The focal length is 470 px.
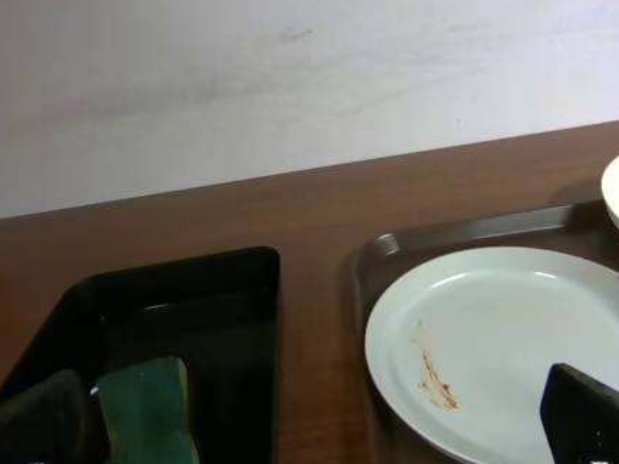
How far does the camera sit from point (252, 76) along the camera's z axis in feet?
1.895

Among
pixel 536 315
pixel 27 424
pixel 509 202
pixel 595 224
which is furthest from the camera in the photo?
pixel 509 202

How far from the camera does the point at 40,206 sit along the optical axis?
0.691 m

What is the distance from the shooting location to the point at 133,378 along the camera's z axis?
0.986 ft

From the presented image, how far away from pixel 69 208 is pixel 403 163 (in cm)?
48.3

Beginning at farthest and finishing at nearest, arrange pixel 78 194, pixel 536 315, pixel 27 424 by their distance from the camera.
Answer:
pixel 78 194, pixel 536 315, pixel 27 424

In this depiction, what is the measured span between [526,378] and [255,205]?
372 millimetres

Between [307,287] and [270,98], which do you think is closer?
[307,287]

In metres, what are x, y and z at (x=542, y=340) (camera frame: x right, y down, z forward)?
(0.154, 0.071, 0.304)

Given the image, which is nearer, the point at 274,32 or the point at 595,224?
the point at 595,224

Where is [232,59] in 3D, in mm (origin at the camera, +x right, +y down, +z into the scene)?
(-93, -211, 568)

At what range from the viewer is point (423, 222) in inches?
18.09

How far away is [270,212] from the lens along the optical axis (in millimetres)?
544

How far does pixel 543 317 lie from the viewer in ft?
1.049

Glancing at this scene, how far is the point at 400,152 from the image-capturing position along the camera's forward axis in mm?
622

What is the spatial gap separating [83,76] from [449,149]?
0.474 m

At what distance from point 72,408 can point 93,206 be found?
638mm

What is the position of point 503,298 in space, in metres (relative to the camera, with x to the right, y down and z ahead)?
(0.145, 0.050, 0.343)

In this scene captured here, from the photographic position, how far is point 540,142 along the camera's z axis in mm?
565

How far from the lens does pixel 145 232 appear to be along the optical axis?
0.564 metres

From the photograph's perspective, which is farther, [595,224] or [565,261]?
[595,224]

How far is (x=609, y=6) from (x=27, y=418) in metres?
0.655

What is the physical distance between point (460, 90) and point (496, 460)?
45.6 cm
